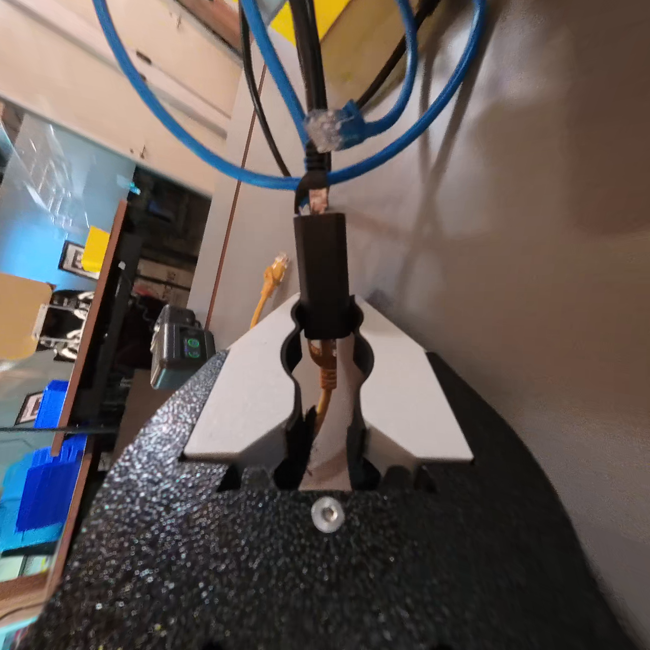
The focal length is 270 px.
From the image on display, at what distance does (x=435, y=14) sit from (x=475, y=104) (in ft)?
0.286

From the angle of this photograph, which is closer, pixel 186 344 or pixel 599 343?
pixel 599 343

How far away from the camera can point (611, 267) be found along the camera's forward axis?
0.082 meters

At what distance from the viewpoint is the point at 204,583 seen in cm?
4.2

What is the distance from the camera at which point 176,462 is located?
2.40 inches

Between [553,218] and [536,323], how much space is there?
37 millimetres

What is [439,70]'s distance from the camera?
0.151 meters

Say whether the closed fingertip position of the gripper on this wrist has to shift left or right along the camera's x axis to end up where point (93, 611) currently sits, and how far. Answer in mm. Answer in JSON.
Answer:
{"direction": "left", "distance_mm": 34}

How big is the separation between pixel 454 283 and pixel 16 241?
4077 mm

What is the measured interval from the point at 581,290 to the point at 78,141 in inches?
175.31

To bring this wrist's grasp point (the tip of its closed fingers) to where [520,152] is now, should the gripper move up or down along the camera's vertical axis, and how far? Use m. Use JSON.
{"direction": "up", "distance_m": 0.052}

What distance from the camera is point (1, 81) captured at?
2.598 meters

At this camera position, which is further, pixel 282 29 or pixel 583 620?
pixel 282 29

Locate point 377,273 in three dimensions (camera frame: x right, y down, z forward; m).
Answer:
(0.030, -0.030, 0.155)

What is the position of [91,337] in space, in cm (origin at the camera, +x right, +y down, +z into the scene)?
(-109.1, 5.8, 127.7)

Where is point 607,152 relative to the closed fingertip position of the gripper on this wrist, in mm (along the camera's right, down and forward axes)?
(90, -39, -63)

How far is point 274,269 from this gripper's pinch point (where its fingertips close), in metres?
0.101

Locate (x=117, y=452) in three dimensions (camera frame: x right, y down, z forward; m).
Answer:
(-0.324, 0.199, 0.425)

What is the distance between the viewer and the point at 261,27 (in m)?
0.107

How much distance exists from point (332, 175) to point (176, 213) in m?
4.252

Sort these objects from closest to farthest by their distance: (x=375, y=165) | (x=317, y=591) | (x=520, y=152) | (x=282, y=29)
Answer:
1. (x=317, y=591)
2. (x=520, y=152)
3. (x=375, y=165)
4. (x=282, y=29)

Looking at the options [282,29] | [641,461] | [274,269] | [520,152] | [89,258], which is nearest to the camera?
[641,461]

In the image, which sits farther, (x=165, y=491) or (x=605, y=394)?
(x=605, y=394)

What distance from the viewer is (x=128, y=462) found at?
0.061 metres

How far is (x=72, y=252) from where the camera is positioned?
1967 mm

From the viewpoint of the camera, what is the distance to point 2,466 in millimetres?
2586

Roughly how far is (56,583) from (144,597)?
1929mm
